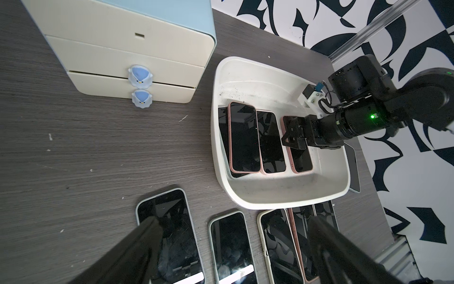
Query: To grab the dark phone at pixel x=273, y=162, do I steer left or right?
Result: right
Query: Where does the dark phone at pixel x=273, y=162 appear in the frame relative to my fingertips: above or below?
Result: above
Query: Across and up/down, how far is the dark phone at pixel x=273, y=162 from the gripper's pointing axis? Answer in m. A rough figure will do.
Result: 0.10 metres right, 0.13 metres down
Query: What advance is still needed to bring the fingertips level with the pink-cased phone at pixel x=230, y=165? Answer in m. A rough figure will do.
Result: approx. 0.20 metres
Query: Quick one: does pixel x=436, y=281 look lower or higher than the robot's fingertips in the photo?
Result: lower
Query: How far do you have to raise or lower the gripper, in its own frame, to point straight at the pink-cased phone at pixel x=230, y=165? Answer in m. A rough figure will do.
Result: 0.10 metres down
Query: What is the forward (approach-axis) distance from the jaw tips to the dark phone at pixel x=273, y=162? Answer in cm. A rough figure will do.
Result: approx. 24 centimetres
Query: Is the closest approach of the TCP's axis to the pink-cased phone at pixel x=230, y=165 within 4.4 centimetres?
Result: no
